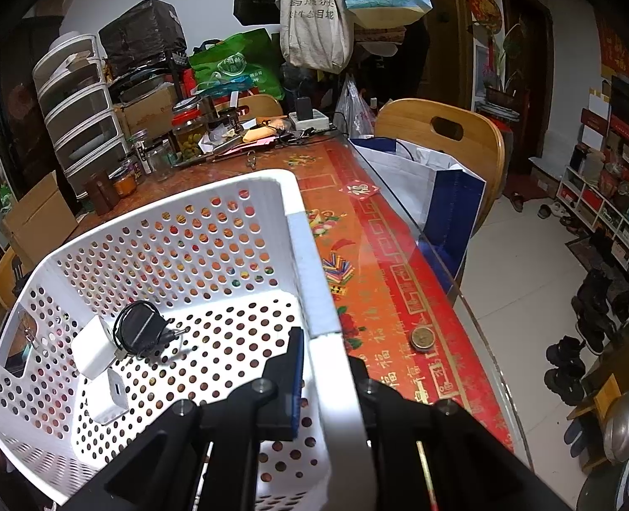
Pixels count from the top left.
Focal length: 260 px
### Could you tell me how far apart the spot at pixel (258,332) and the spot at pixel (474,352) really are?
19.1cm

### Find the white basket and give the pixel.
(308,249)

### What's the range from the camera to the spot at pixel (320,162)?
47.7cm

